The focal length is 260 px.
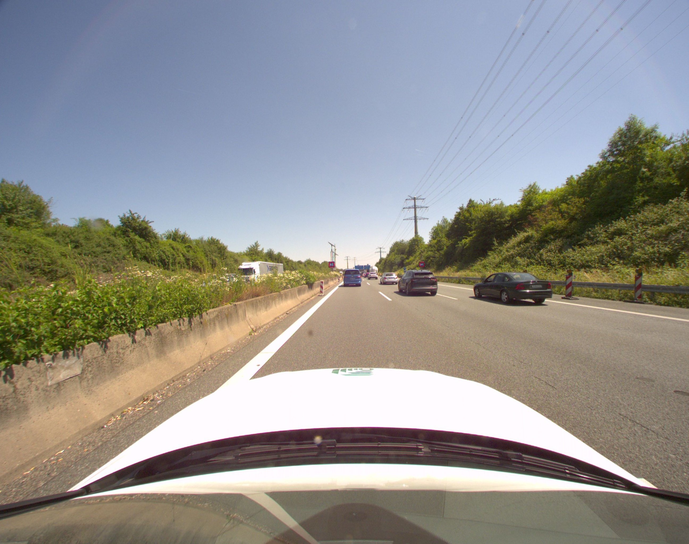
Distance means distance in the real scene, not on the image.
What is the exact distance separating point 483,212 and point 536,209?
7228 mm

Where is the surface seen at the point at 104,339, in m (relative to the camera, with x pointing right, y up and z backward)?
(-2.77, -0.77, -2.91)

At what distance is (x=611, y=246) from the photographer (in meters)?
17.3

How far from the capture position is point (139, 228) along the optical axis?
3501cm

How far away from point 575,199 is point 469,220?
2256 cm

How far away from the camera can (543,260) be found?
22.8m

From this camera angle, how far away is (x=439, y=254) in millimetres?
51148

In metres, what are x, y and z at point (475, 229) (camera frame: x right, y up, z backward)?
(19.91, 6.39, -40.60)

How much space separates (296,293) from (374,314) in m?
4.79

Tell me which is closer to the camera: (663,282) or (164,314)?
(164,314)

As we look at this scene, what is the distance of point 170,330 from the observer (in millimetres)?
3899

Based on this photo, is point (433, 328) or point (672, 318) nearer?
point (433, 328)

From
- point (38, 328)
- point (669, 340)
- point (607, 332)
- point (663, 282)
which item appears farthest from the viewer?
point (663, 282)

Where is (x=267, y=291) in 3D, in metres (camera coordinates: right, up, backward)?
(-2.66, -0.67, -8.37)

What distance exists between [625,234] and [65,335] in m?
29.1

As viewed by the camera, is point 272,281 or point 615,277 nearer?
point 272,281

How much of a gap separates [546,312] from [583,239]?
1893 centimetres

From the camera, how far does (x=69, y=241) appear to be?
25499mm

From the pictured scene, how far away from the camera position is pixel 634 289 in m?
11.1

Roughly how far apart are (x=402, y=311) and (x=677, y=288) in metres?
11.0

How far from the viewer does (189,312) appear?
4.45 m

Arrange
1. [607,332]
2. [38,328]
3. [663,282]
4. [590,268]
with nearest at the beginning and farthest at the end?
1. [38,328]
2. [607,332]
3. [663,282]
4. [590,268]

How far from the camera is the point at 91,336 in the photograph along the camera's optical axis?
2785mm
